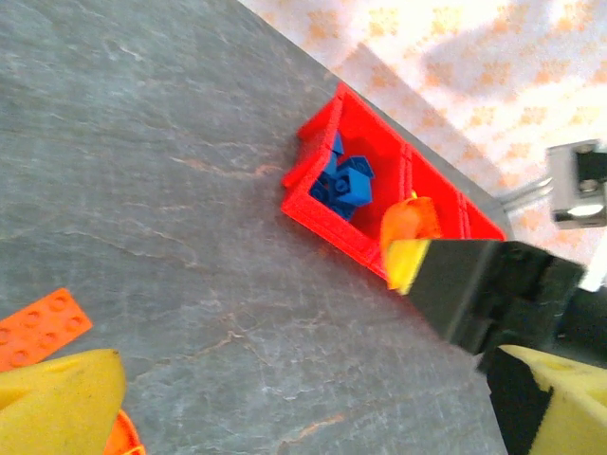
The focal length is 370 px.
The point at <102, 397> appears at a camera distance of 8.7 cm.
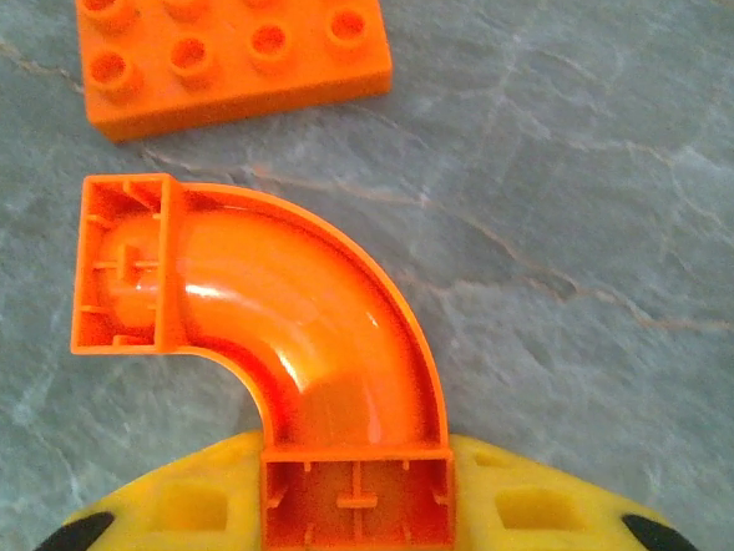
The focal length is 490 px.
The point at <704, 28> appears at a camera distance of 11.3 cm.
